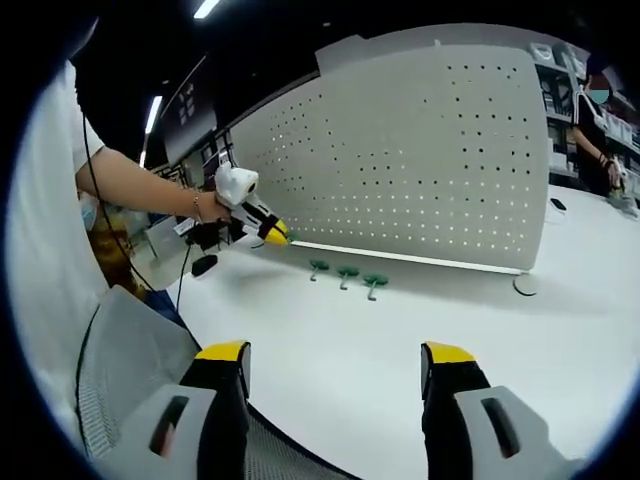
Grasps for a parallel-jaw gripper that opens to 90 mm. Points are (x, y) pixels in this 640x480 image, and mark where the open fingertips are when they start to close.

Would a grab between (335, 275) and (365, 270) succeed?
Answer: No

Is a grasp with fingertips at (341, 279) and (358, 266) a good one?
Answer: Yes

